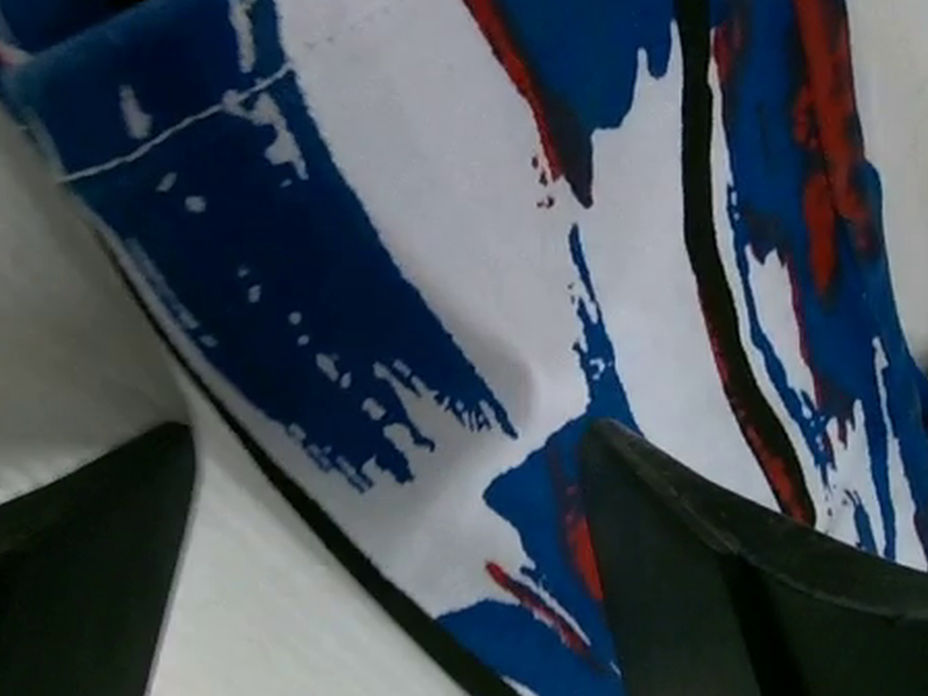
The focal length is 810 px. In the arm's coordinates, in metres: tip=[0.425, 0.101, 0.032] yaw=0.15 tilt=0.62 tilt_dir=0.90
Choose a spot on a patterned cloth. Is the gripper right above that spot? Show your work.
Patterned cloth: at (465, 166)
Going straight down, the gripper lands at: (382, 433)
Gap right in the image ~ 0.016 m
Gap up in the image ~ 0.047 m
Image right, in the arm's axes = (cos(yaw), sin(yaw)) = (cos(0.15), sin(0.15)) = (0.989, 0.149)
Image up, in the arm's axes = (-sin(yaw), cos(yaw)) = (-0.149, 0.989)
Move = gap right * image right + gap up * image up = 0.016 * (0.989, 0.149) + 0.047 * (-0.149, 0.989) = (0.009, 0.049) m
Goal = tip + move = (0.425, 0.101) + (0.009, 0.049) = (0.434, 0.150) m
Distance to move = sqrt(0.009**2 + 0.049**2) = 0.050 m
Lined up (within 0.02 m)? 0.050 >= 0.02, so no
